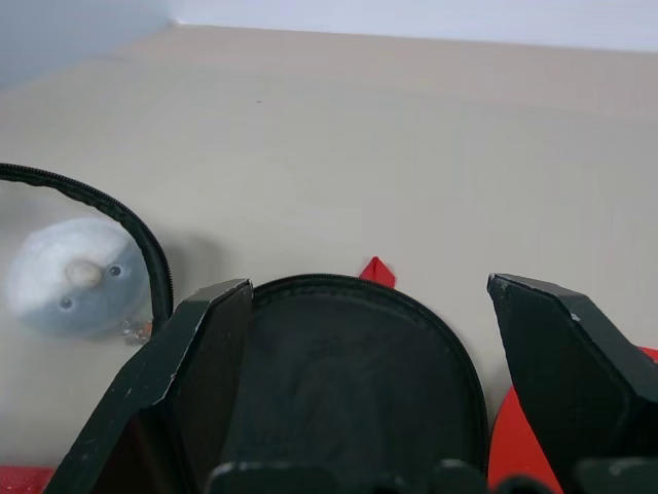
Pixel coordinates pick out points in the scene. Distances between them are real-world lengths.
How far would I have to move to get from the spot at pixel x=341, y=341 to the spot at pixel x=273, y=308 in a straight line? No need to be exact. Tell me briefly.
Approximately 2 inches.
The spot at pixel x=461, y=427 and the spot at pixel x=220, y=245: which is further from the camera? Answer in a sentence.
The spot at pixel x=220, y=245 is farther.
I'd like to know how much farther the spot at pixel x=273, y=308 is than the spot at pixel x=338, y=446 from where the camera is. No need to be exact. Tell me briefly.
by 2 inches
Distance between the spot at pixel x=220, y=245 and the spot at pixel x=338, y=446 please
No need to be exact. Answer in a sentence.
I'd say 6 inches.
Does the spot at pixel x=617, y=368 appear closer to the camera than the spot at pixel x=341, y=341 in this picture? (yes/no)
yes
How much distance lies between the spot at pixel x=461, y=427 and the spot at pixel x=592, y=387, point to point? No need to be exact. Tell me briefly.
Approximately 6 inches.
